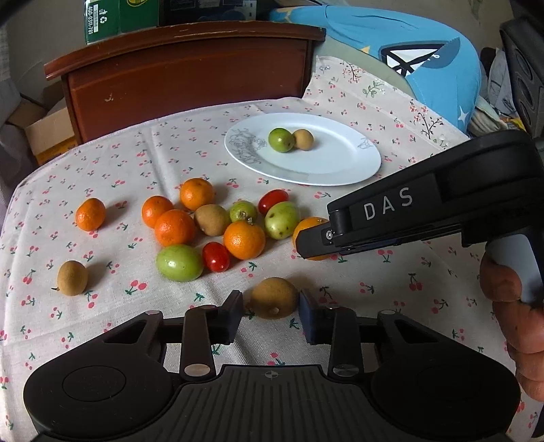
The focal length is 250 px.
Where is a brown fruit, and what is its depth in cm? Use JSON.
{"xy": [274, 298], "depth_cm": 13.8}
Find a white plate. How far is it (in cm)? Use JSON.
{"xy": [342, 157], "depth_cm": 31.2}
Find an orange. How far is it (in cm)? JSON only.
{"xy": [91, 212], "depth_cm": 19.0}
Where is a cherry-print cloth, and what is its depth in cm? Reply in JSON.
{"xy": [429, 281], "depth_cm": 18.3}
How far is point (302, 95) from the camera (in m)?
0.473
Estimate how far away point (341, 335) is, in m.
0.079
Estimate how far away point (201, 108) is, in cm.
39.2
